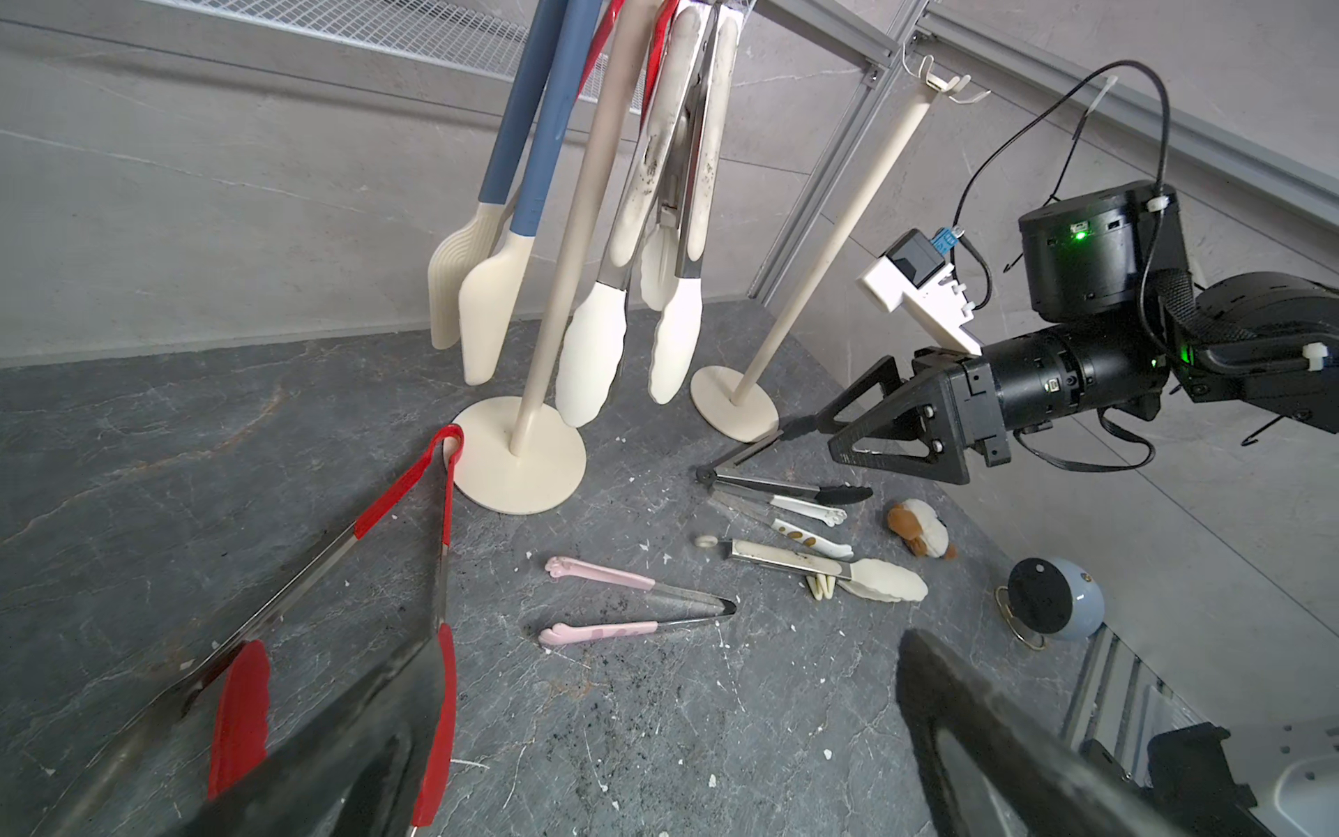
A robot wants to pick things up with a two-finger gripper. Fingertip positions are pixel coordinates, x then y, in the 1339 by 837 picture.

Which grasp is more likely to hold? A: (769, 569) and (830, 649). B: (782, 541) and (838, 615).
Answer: B

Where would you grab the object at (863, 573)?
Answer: [[821, 552], [838, 616]]

